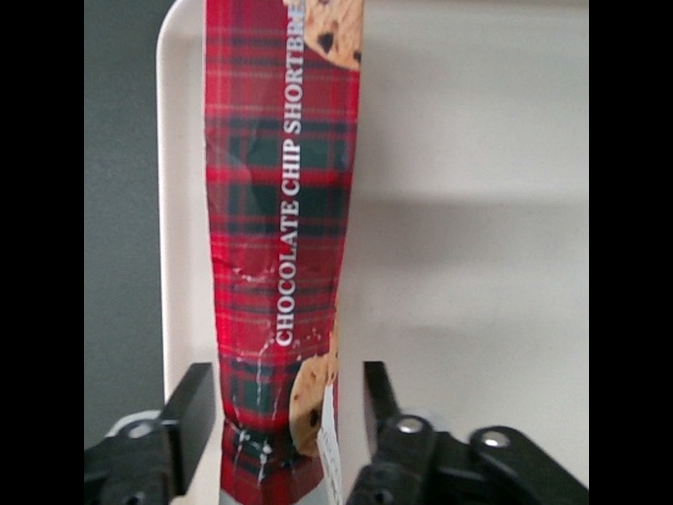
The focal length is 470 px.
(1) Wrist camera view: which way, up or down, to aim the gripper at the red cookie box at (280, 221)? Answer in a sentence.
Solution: To face the red cookie box at (280, 221) head-on, the arm should shift in its camera frame up.
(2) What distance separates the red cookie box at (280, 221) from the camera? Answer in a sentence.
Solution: The distance from the camera to the red cookie box at (280, 221) is 0.126 m.
